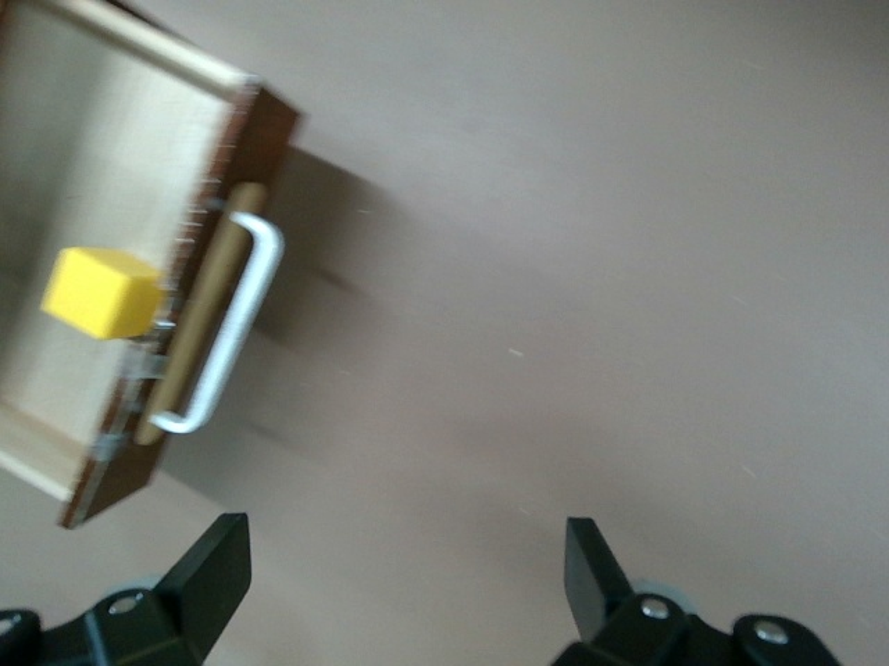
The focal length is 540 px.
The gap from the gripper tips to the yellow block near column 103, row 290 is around 0.312 m.
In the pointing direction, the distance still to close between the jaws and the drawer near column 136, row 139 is 0.256 m.
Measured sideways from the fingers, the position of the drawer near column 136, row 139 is 0.218 m to the left.
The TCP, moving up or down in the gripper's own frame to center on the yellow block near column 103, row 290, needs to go 0.066 m up.
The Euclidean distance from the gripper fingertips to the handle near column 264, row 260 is 0.256 m.
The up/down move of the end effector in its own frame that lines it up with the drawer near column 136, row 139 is 0.177 m up.
